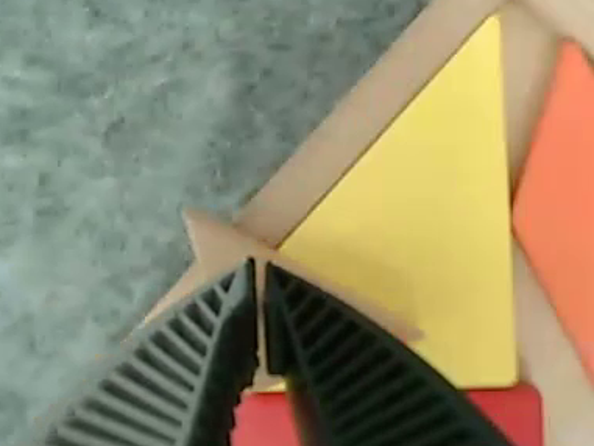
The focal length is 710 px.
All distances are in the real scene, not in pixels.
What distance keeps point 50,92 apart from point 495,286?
0.300 ft

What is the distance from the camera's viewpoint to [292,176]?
0.415 feet

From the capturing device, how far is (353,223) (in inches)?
4.95

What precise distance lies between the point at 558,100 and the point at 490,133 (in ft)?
0.04

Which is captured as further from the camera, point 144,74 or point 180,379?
point 144,74

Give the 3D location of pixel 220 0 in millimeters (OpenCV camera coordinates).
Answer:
(-14, -42, 132)

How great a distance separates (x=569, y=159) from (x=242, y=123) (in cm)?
6.0

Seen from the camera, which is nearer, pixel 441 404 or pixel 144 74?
pixel 441 404

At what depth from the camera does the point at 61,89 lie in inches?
5.43

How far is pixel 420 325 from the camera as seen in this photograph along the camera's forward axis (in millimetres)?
126

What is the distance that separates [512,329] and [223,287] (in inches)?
2.02

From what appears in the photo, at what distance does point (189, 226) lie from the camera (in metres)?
0.13

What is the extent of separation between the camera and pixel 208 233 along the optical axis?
5.01 inches

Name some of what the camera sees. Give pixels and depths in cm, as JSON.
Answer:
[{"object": "yellow triangle", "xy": [434, 223], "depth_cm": 12.4}]

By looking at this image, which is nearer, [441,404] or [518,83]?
[441,404]

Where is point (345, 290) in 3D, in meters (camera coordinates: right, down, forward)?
(0.009, 0.012, 0.126)

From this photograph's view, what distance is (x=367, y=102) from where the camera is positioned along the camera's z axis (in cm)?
12.3

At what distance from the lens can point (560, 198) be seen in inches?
4.79
